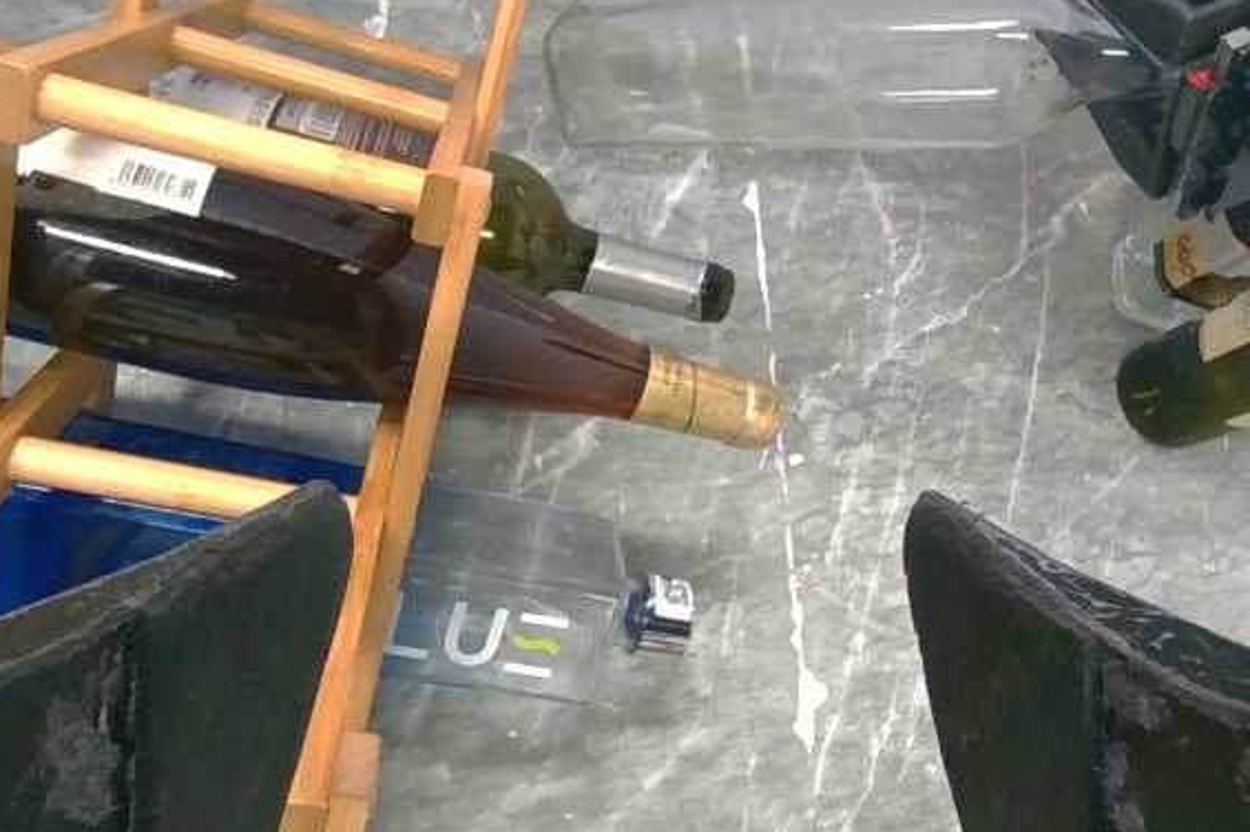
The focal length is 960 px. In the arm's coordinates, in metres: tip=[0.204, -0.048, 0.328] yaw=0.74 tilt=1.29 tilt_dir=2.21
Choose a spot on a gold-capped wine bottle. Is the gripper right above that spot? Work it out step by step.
Gold-capped wine bottle: pixel (257, 293)
Where the gripper would land: (430, 655)
Gap right in the image: about -0.075 m
Gap up in the image: about 0.099 m
Image right, in the arm's axes = (cos(yaw), sin(yaw)) = (cos(0.74), sin(0.74)) = (0.738, 0.674)
Image up, in the arm's axes = (-sin(yaw), cos(yaw)) = (-0.674, 0.738)
Move = gap right * image right + gap up * image up = -0.075 * (0.738, 0.674) + 0.099 * (-0.674, 0.738) = (-0.122, 0.023) m
Goal = tip + move = (0.204, -0.048) + (-0.122, 0.023) = (0.082, -0.025) m
Length of the move = sqrt((-0.122)^2 + 0.023^2) = 0.124 m
Lined up (within 0.02 m)? 0.124 >= 0.02, so no
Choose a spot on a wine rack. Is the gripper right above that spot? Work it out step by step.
Wine rack: pixel (69, 80)
Where the gripper would land: (430, 655)
Gap right in the image: about -0.120 m
Gap up in the image: about 0.118 m
Image right, in the arm's axes = (cos(yaw), sin(yaw)) = (cos(0.74), sin(0.74)) = (0.738, 0.674)
Image up, in the arm's axes = (-sin(yaw), cos(yaw)) = (-0.674, 0.738)
Move = gap right * image right + gap up * image up = -0.120 * (0.738, 0.674) + 0.118 * (-0.674, 0.738) = (-0.168, 0.006) m
Goal = tip + move = (0.204, -0.048) + (-0.168, 0.006) = (0.036, -0.042) m
Length of the move = sqrt((-0.168)^2 + 0.006^2) = 0.168 m
Lined up (within 0.02 m)? 0.168 >= 0.02, so no
